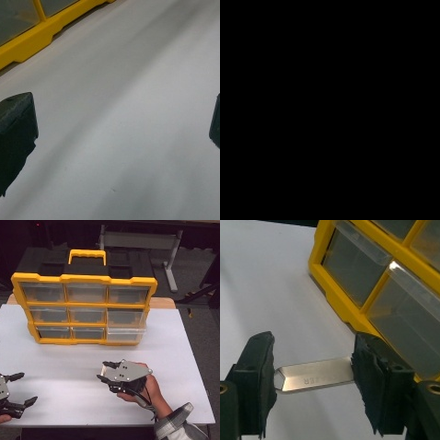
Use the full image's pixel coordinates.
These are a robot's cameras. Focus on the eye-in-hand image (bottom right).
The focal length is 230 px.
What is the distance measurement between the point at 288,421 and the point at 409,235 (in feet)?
0.713

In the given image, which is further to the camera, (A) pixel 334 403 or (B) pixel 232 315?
(B) pixel 232 315

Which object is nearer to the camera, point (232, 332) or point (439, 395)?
point (439, 395)

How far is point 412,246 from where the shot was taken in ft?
0.830

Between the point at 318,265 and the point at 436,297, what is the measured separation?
0.197 m

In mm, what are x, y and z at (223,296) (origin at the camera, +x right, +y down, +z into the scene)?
(-134, -42, 275)

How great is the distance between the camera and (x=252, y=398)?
69 millimetres

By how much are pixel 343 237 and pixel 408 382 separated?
11.48 inches

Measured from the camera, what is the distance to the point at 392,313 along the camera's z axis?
0.281 meters

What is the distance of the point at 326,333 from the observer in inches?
11.81

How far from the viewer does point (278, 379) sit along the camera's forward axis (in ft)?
0.279

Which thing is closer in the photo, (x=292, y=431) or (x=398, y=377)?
(x=398, y=377)

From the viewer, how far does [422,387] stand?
7.1 centimetres

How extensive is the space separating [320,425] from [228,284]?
0.709ft

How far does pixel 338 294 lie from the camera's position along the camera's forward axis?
0.333 meters

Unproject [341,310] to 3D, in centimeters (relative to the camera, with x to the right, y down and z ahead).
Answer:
(1.4, -2.7, 33.0)

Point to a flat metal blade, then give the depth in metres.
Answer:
(314,374), 0.089 metres

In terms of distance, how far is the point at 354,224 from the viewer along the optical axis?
30.4 centimetres
